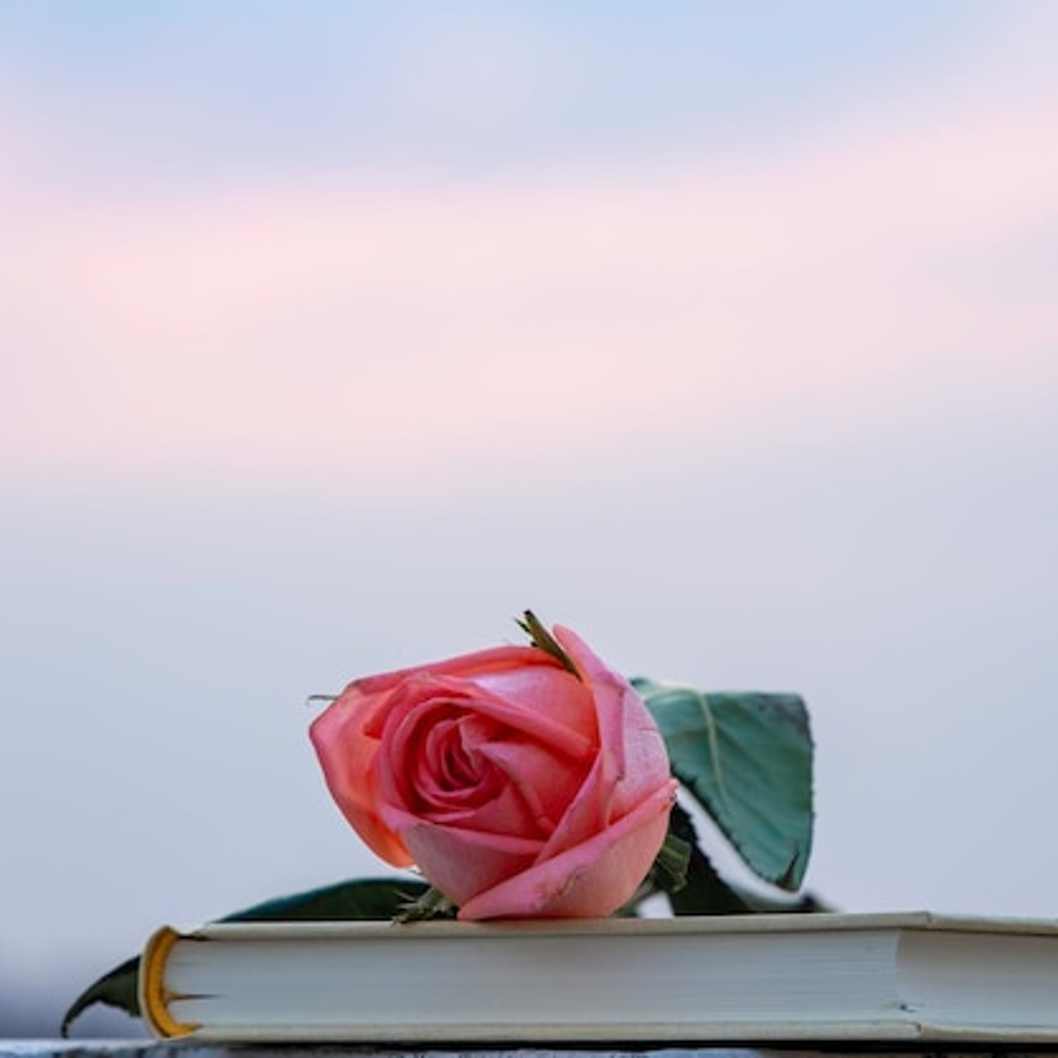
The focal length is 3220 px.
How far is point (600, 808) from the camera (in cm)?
50.2
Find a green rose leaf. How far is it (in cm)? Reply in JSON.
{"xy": [277, 909], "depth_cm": 59.7}
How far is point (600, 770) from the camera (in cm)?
49.9
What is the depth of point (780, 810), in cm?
58.4
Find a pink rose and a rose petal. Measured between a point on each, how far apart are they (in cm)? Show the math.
Pink rose: pixel (503, 780), depth ≈ 50.5 cm
Rose petal: pixel (584, 871), depth ≈ 49.5 cm
Gap in the image plane ≈ 1.9 cm
Depth gap = 50.5 - 49.5 = 1.0 cm
Straight-line distance = √(gap in the image plane² + depth gap²) = √(1.9² + 1.0²) = 2.1 cm
